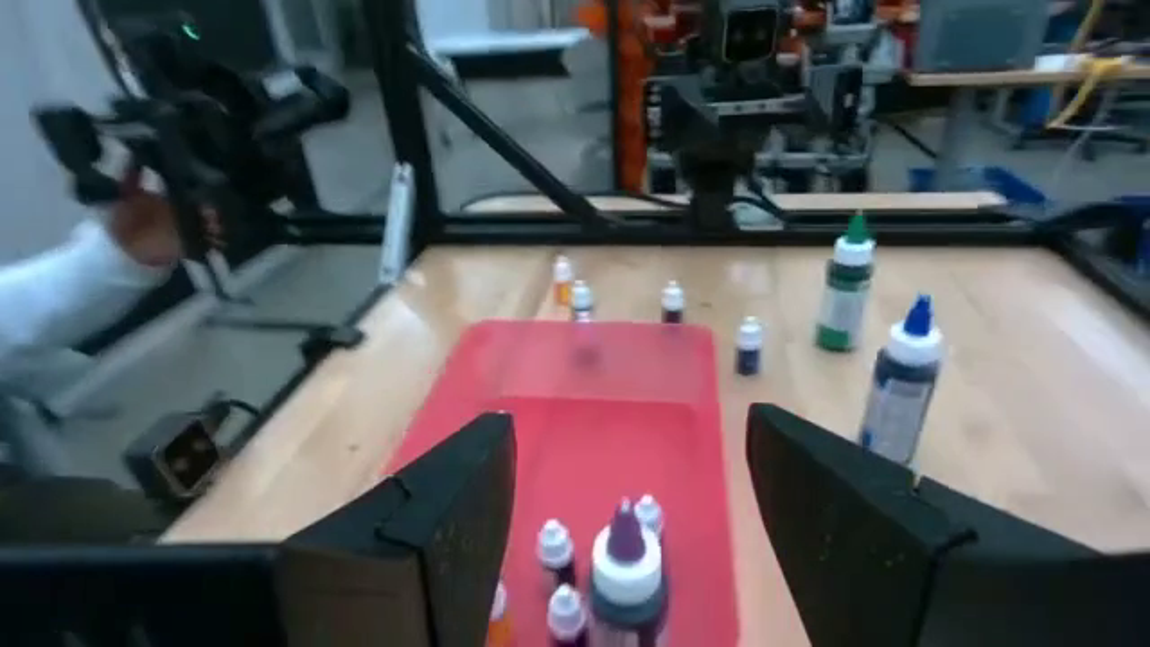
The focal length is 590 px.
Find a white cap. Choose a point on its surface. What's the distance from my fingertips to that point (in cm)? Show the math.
Where the fingertips would meet: at (633, 425), depth ≈ 10.9 cm
White cap: at (557, 549), depth ≈ 30.9 cm
Ahead = object depth - fingertip depth = 30.9 - 10.9 = 20.0 cm
Right of the fingertips ≈ -2.0 cm
Down from the fingertips ≈ 10.0 cm
Distance = √(ahead² + right² + down²) = √(20.0² + (-2.0)² + 10.0²) = 22.4 cm
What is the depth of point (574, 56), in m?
2.408
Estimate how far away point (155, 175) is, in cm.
41.4
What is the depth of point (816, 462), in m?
0.081
